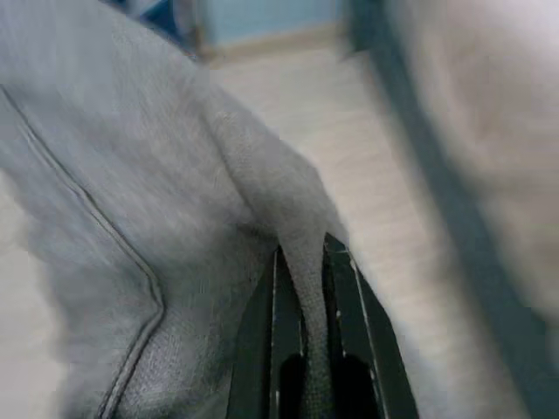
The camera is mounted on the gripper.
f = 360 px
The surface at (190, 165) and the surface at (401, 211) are 31 inches apart.
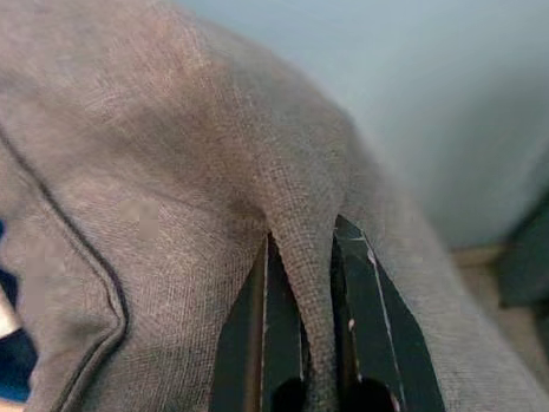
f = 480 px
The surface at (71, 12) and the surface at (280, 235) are 4 inches apart.
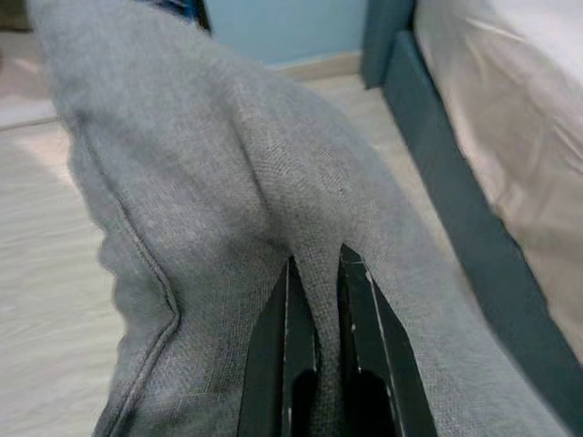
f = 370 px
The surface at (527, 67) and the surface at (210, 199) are 23 inches apart.
